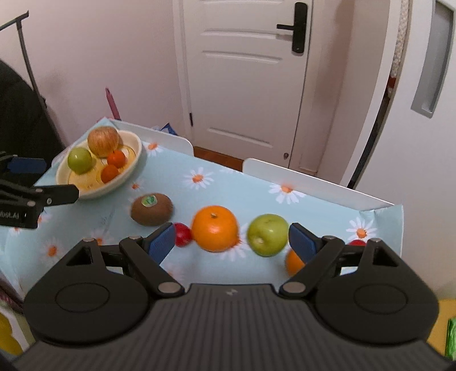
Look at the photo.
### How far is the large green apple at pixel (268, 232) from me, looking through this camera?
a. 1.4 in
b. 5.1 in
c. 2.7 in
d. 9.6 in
d.

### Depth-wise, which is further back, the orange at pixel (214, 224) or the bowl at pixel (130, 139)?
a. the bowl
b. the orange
a.

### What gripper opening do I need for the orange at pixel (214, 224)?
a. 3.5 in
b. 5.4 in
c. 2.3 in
c.

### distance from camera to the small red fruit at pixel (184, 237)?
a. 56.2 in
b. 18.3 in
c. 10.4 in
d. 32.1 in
c.

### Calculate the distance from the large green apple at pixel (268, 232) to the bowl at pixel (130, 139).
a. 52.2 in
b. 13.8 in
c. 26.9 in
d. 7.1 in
b.

